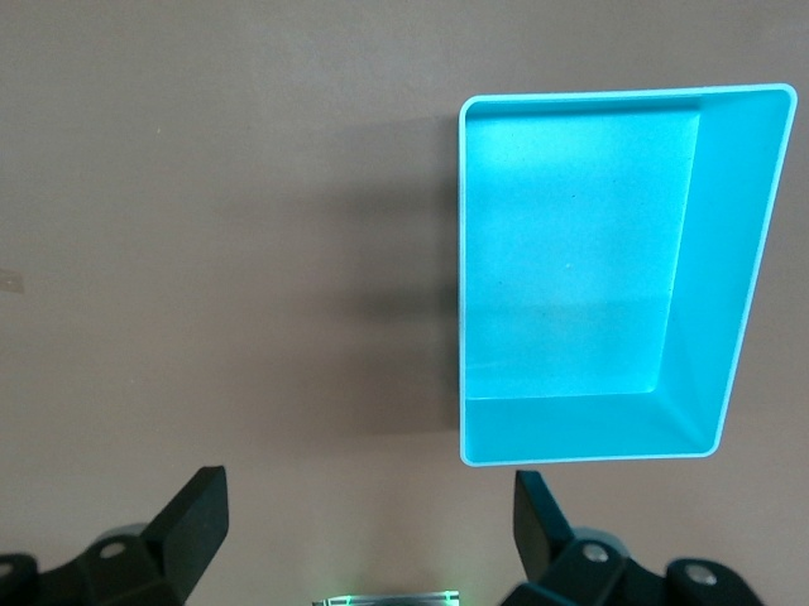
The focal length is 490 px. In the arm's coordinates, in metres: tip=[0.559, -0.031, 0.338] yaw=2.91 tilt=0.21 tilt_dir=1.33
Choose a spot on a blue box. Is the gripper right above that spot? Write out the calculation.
Blue box: pixel (740, 272)
Spot straight below the gripper: (393, 255)
Error right in the image: about 0.290 m
Error up in the image: about 0.003 m
Image right, in the arm's axes = (cos(yaw), sin(yaw)) = (cos(2.91), sin(2.91)) = (-0.973, 0.230)
Image up, in the arm's axes = (-sin(yaw), cos(yaw)) = (-0.230, -0.973)
Move = error right * image right + error up * image up = 0.290 * (-0.973, 0.230) + 0.003 * (-0.230, -0.973) = (-0.283, 0.064) m
Target = tip + move = (0.559, -0.031) + (-0.283, 0.064) = (0.276, 0.033) m
Length of the move = sqrt((-0.283)^2 + 0.064^2) = 0.290 m
Lined up (within 0.02 m)? 0.290 >= 0.02, so no
